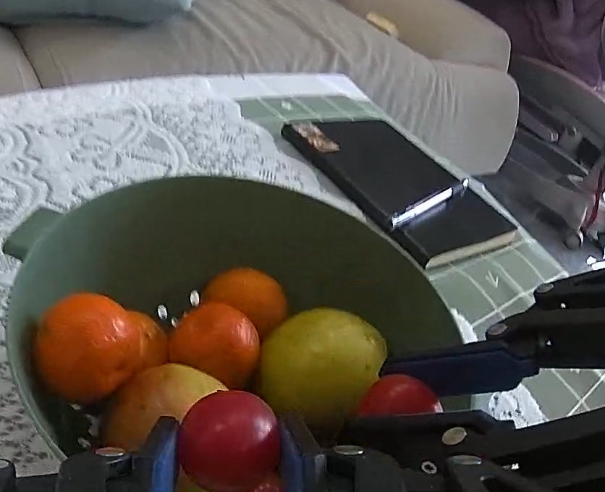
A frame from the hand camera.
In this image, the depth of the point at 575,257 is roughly 1456 mm.
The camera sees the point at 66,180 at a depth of 381 mm.
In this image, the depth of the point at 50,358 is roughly 187 mm.
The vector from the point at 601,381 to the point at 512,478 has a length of 361 mm.
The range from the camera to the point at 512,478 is 88 mm.
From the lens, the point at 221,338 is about 239 mm away.
